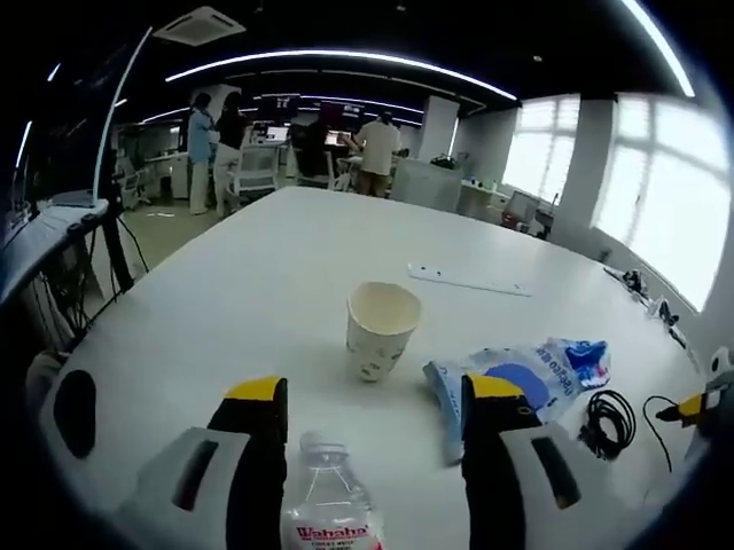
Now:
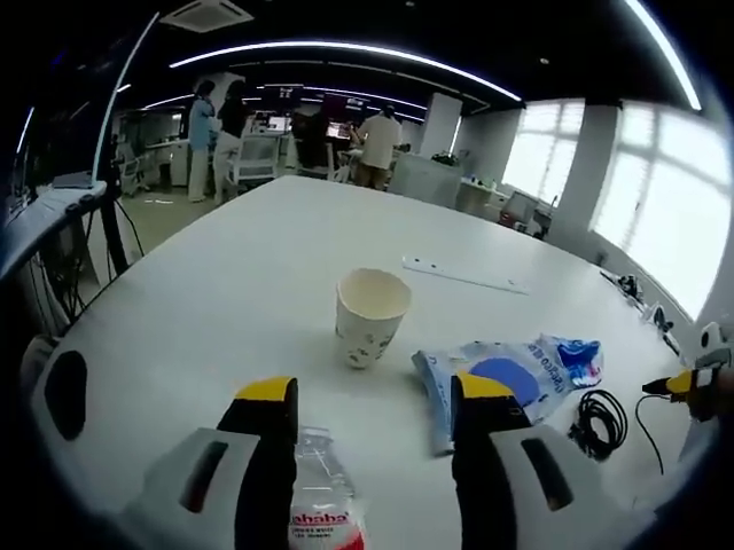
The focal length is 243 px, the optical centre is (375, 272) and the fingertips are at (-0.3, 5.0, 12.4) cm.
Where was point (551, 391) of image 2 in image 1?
[560, 394]
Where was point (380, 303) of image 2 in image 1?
[390, 317]
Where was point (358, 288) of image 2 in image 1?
[368, 302]
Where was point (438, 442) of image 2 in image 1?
[451, 452]
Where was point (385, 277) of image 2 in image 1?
[394, 290]
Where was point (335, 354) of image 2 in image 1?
[346, 368]
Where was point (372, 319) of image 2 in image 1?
[383, 334]
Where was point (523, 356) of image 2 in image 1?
[532, 361]
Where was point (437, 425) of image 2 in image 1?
[450, 436]
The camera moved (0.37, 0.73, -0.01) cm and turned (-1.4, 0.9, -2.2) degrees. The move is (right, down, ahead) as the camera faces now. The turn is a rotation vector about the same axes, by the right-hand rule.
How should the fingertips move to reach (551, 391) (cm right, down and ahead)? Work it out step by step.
In image 1: (560, 394)
Lens distortion: too large to triangulate
Estimated depth: about 21.5 cm
Right of the camera: about 21.9 cm
Down from the camera: about 14.8 cm
Offset = (right, down, depth) - fingertips = (21.9, 14.8, 21.5) - (-0.3, 5.0, 12.4) = (22.2, 9.8, 9.1) cm
Would closing now pinch that exact spot? no
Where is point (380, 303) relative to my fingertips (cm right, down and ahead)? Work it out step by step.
In image 1: (390, 317)
Lens distortion: small
Corrected for the turn = (390, 317) rotated by (1.4, -0.9, 2.2) degrees = (385, 311)
Parallax in y = 311 - 303 = 8 px, too small to triangulate
Estimated depth: about 23.4 cm
Right of the camera = (x - centre x) * depth / focal length = (380 - 375) * 23.4 / 243 = 0.5 cm
Down from the camera = (y - centre y) * depth / focal length = (303 - 272) * 23.4 / 243 = 3.0 cm
Offset = (right, down, depth) - fingertips = (0.5, 3.0, 23.4) - (-0.3, 5.0, 12.4) = (0.8, -2.0, 11.0) cm
Would closing now pinch that exact spot? no
